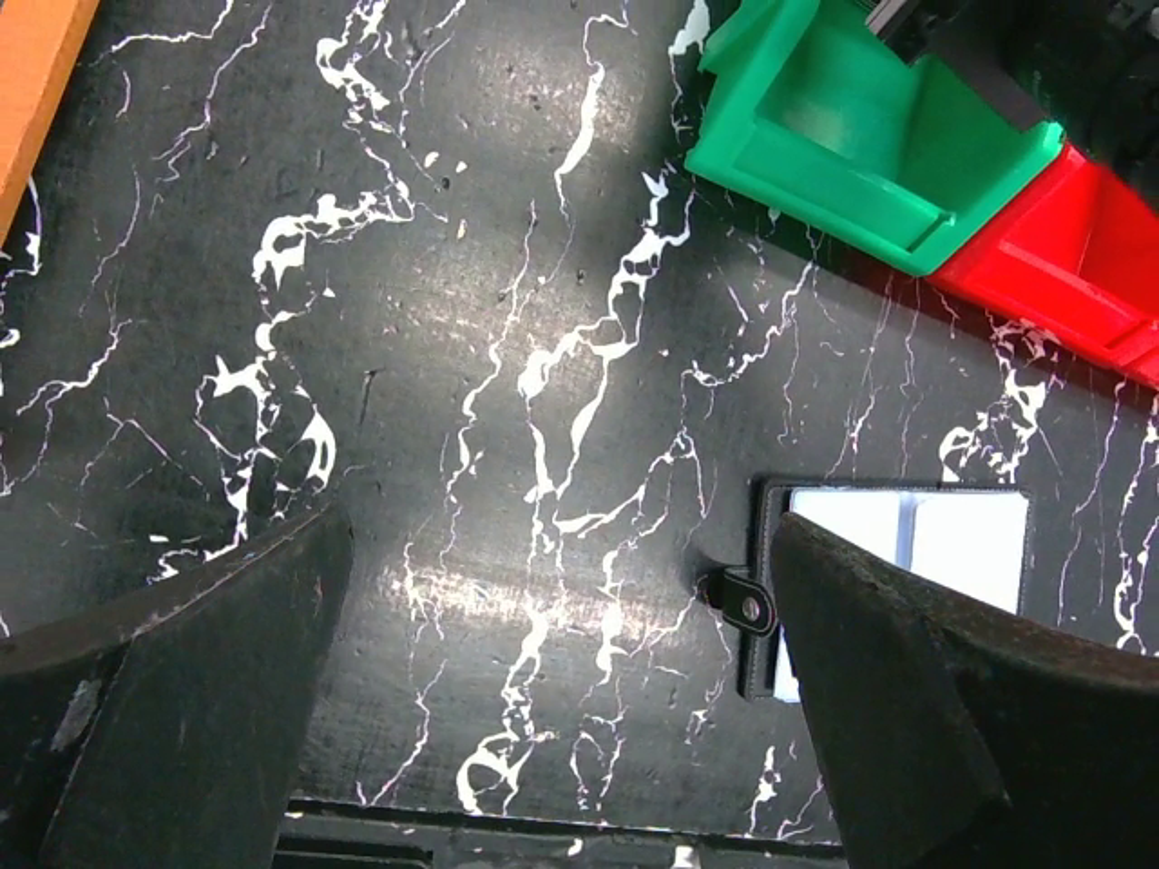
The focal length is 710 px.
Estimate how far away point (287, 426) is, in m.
0.27
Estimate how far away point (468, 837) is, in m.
0.30
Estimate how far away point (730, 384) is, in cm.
31.4
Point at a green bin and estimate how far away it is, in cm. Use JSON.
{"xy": [866, 145], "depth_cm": 32.3}
